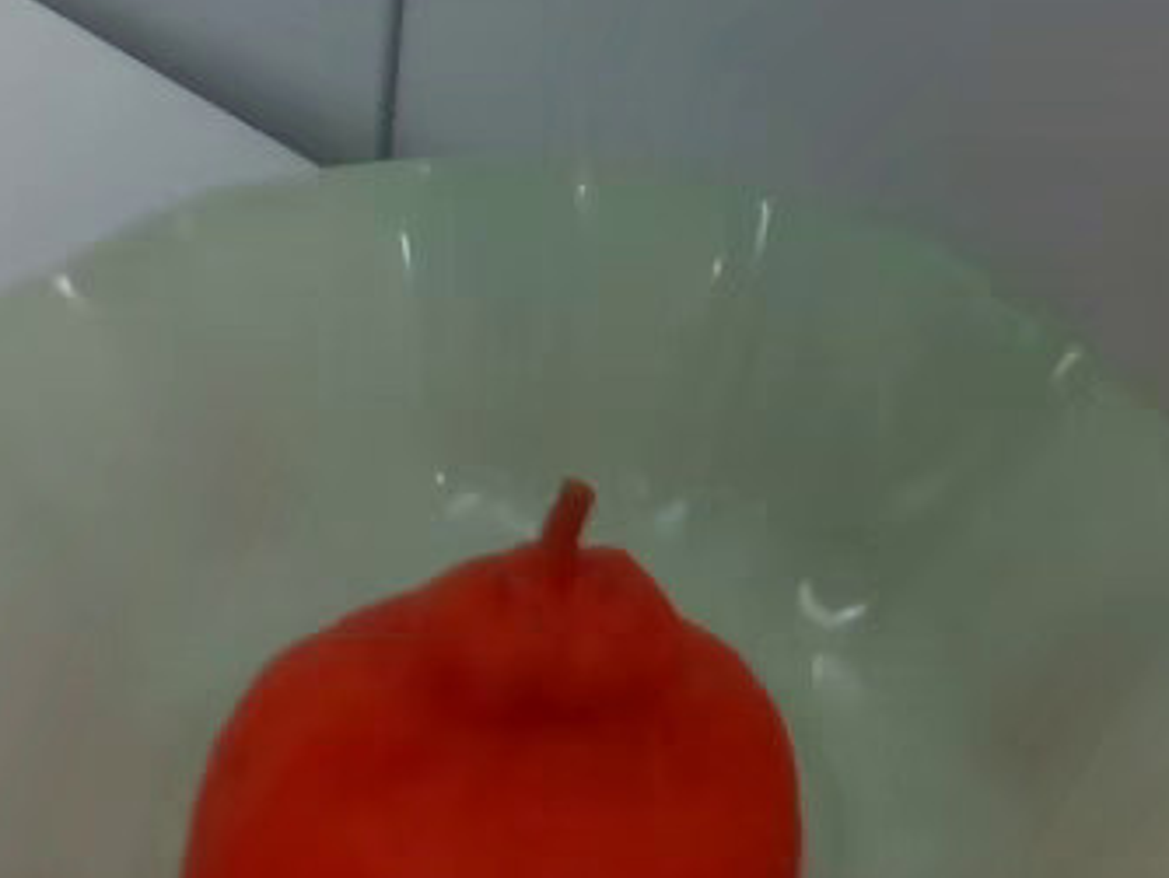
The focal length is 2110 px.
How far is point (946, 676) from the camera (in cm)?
35.9
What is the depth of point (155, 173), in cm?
46.1
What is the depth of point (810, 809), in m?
0.342
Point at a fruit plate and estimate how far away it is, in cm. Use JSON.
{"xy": [995, 484], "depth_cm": 36.7}
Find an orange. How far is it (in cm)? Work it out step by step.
Pixel: (491, 771)
Opposite edges: (225, 725), (782, 725)
Apparent size = 782 - 225 = 557 px
Actual size ≈ 7.4 cm
Depth = focal length * actual size / apparent size = 2110 * 7.4 / 557 = 28.0 cm
